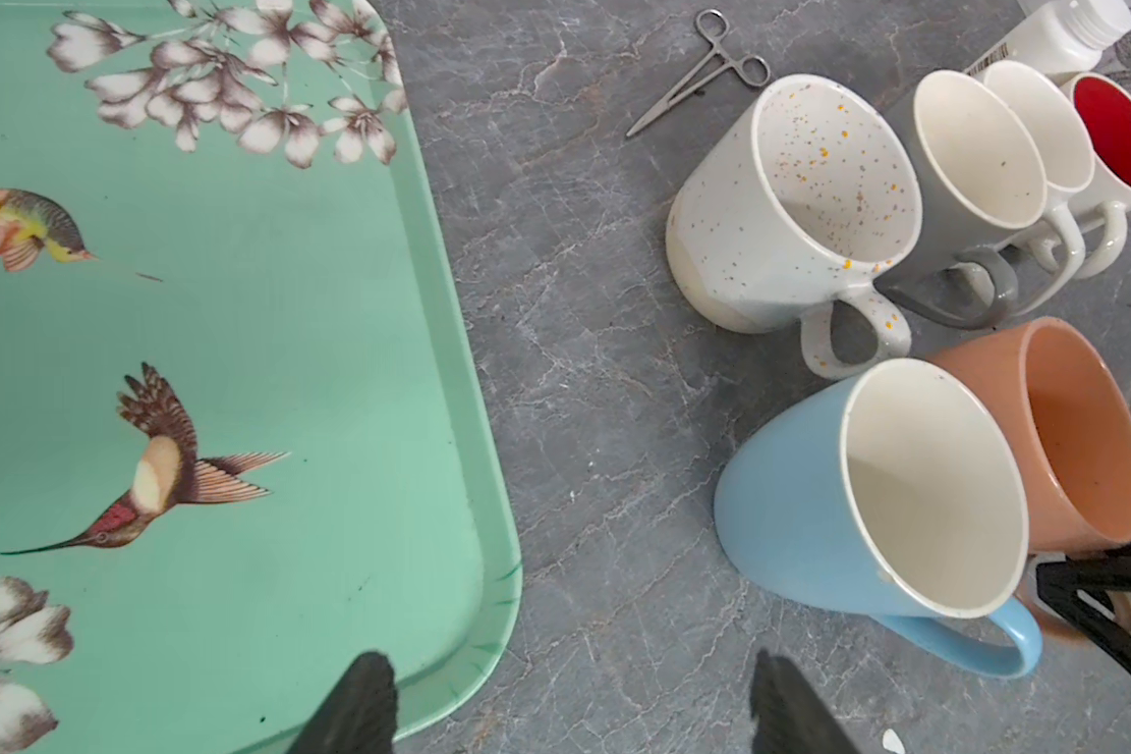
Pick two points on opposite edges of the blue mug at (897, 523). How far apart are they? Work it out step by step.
True size: about 8.6 cm
Edges: (862, 613), (955, 378)
Size in pixels = sqrt((955 - 862)^2 + (613 - 378)^2) = 253 px
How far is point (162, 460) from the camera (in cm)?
24.1
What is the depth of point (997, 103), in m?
0.343
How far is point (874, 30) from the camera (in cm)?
50.5
